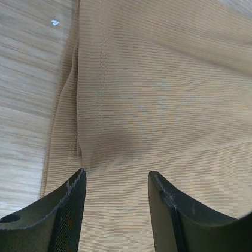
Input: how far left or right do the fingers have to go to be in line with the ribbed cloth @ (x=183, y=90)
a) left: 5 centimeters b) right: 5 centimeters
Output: b)
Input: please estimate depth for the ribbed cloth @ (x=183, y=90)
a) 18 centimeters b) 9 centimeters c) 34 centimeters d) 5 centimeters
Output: a)
